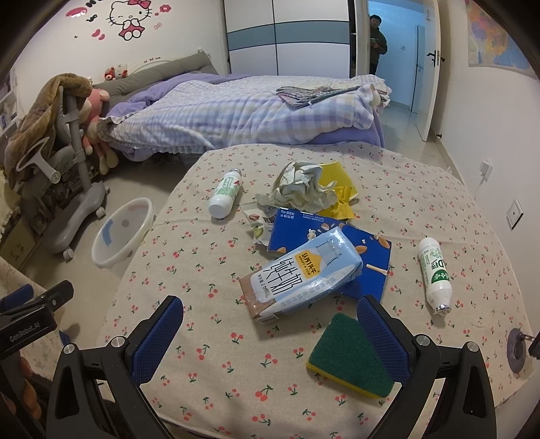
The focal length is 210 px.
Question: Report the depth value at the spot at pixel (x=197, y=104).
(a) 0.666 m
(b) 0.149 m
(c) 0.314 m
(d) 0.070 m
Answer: a

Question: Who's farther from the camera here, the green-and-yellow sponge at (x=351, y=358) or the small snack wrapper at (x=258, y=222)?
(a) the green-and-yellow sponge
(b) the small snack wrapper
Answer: b

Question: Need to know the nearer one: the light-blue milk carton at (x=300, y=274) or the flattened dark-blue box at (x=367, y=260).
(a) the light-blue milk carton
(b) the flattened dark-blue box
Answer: a

